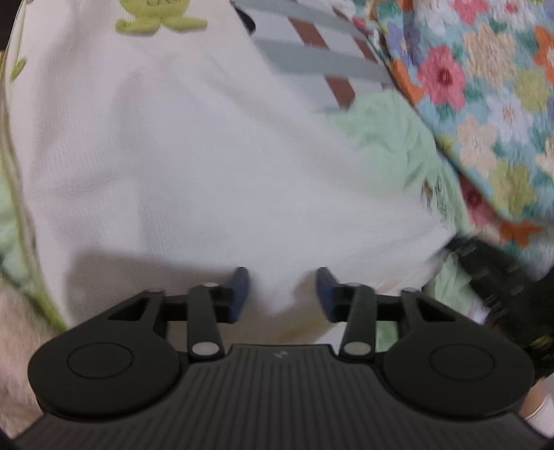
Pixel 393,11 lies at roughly 46.9cm from the camera.
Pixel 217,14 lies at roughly 22.1cm from the camera.
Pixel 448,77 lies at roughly 46.3cm from the camera.
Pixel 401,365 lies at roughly 5.3cm from the camera.
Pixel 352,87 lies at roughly 38.9cm from the camera.
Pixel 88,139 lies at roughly 12.4cm from the camera.
